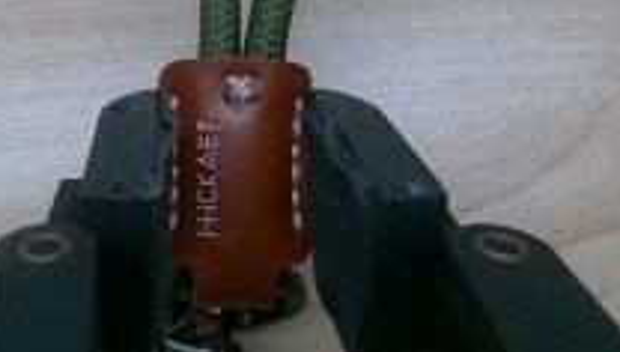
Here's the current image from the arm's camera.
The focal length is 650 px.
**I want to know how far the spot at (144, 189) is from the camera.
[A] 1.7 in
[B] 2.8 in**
B

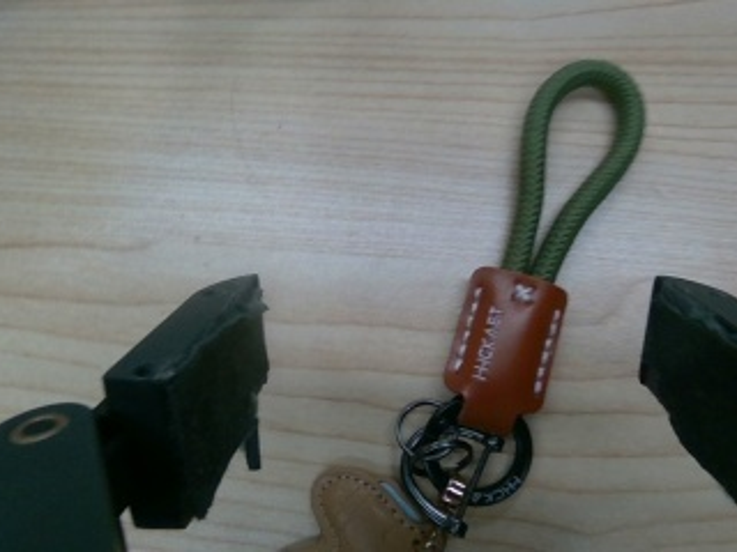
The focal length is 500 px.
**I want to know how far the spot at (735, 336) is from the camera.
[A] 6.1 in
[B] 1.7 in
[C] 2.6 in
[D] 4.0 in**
C

